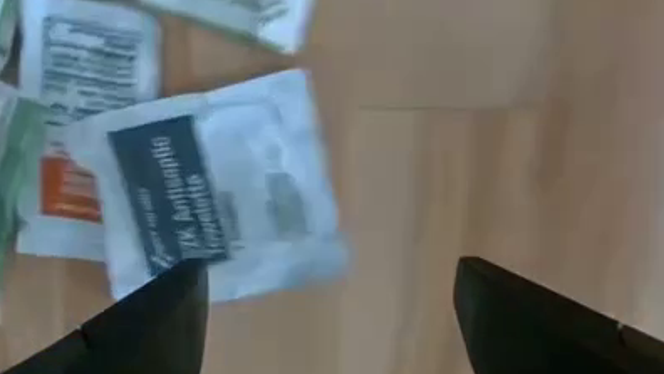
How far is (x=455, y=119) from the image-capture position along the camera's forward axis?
130 millimetres

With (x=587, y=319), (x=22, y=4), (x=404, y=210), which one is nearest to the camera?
(x=587, y=319)

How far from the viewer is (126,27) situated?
116mm

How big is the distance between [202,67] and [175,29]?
0.40 inches

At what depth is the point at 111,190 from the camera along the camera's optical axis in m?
0.124

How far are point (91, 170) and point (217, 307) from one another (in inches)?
1.82

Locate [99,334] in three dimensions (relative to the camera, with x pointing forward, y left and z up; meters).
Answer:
(0.070, 0.031, -0.020)

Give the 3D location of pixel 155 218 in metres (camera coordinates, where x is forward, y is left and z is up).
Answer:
(0.127, 0.042, -0.008)

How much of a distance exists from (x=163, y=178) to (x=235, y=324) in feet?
0.141

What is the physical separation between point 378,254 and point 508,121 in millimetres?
45

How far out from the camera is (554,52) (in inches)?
5.04

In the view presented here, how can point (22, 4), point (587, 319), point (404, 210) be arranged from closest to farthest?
point (587, 319) < point (22, 4) < point (404, 210)

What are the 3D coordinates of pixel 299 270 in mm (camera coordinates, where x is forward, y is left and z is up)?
(135, 8, -21)

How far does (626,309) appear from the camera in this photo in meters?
0.148

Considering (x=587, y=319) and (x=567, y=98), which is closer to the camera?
(x=587, y=319)

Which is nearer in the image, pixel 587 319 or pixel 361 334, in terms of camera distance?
pixel 587 319

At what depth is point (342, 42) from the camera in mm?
123

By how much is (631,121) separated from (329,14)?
76 millimetres

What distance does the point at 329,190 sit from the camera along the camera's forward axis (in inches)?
5.16

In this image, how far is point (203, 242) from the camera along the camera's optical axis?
12.9 centimetres

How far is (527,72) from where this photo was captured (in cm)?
12.9

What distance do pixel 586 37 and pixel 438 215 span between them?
5.3 centimetres

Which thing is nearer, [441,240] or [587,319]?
[587,319]
